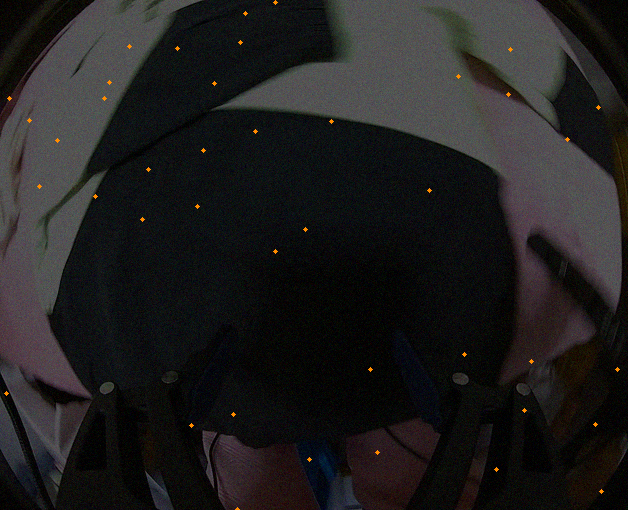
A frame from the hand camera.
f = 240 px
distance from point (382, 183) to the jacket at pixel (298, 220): 5.3 cm
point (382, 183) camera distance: 13.1 cm
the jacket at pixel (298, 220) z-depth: 13.3 cm
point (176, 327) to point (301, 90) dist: 18.2 cm
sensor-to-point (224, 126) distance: 14.1 cm
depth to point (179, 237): 13.9 cm
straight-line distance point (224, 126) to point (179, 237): 8.3 cm
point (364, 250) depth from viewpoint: 13.1 cm
